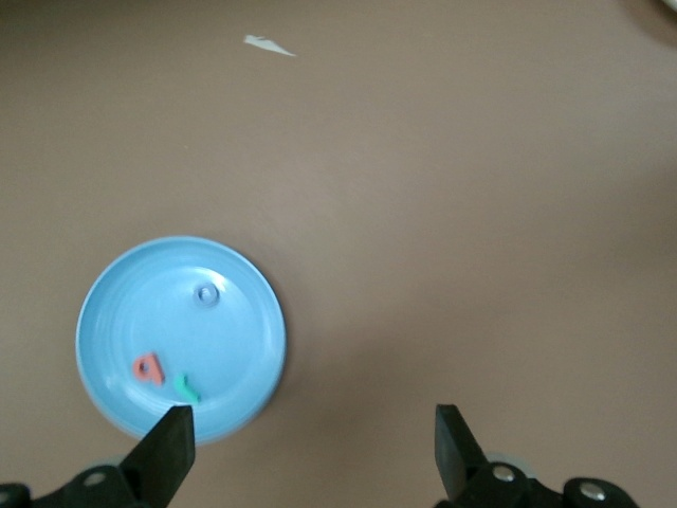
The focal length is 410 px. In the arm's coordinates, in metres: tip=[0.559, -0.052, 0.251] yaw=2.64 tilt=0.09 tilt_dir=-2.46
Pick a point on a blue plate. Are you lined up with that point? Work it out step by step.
Blue plate: pixel (182, 323)
Spot straight below the gripper: (323, 319)
Error right in the image ≈ -0.141 m
Error up in the image ≈ 0.000 m
Image right, in the arm's axes = (cos(yaw), sin(yaw)) = (cos(2.64), sin(2.64)) = (-0.877, 0.481)
Image up, in the arm's axes = (-sin(yaw), cos(yaw)) = (-0.481, -0.877)
Move = error right * image right + error up * image up = -0.141 * (-0.877, 0.481) + 0.000 * (-0.481, -0.877) = (0.124, -0.068) m
Goal = tip + move = (0.559, -0.052) + (0.124, -0.068) = (0.683, -0.120) m
Length of the move = sqrt(0.124^2 + (-0.068)^2) = 0.141 m
Lined up (within 0.02 m)? 0.141 >= 0.02, so no
